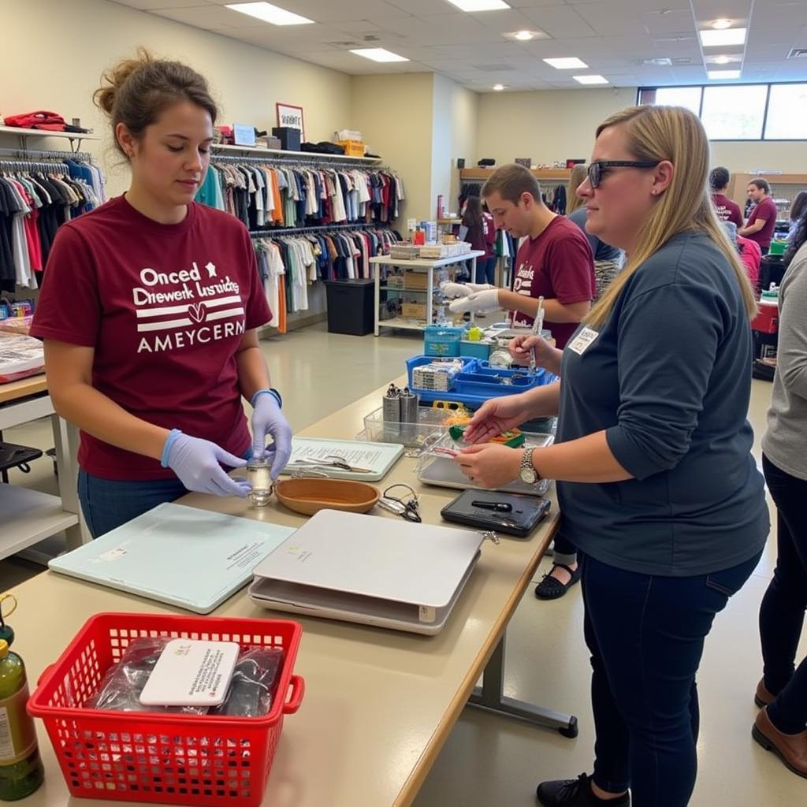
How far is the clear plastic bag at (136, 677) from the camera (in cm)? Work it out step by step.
Edges: (88, 704), (208, 708)
Actual size across the line of sight ≈ 14.4 cm
Size in the image = √((208 - 88)² + (708 - 704)²) = 120 px
Focal length ≈ 700 px
Depth = focal length · actual size / size in the image = 700 · 14.4 / 120 = 84.0 cm
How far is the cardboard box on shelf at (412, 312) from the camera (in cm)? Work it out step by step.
Edges: (401, 311), (426, 311)
Actual size across the line of sight ≈ 27.8 cm
Size in the image = 426 - 401 = 25 px
Depth = focal length · actual size / size in the image = 700 · 27.8 / 25 = 778.4 cm
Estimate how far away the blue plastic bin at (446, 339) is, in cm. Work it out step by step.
Edges: (423, 332), (465, 332)
Actual size across the line of sight ≈ 14.5 cm
Size in the image = 465 - 423 = 42 px
Depth = focal length · actual size / size in the image = 700 · 14.5 / 42 = 241.7 cm
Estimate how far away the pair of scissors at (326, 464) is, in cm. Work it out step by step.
Edges: (289, 464), (369, 469)
Actual size across the line of sight ≈ 19.3 cm
Size in the image = √((369 - 289)² + (469 - 464)²) = 80 px
Depth = focal length · actual size / size in the image = 700 · 19.3 / 80 = 168.9 cm
